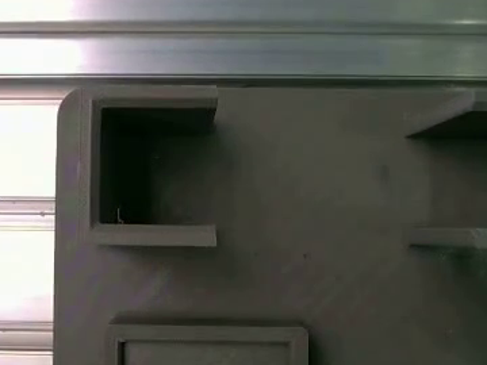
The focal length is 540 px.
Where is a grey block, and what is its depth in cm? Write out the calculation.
Position in the image: (187, 349)
Opposite edges: (108, 353), (307, 356)
Size in pixels = sqrt((307 - 108)^2 + (356 - 353)^2) = 199 px
Real size: about 5.7 cm
Depth = focal length * real size / size in pixels = 540 * 5.7 / 199 = 15.5 cm
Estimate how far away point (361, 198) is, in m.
0.17
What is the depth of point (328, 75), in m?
0.17
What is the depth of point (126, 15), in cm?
17.5
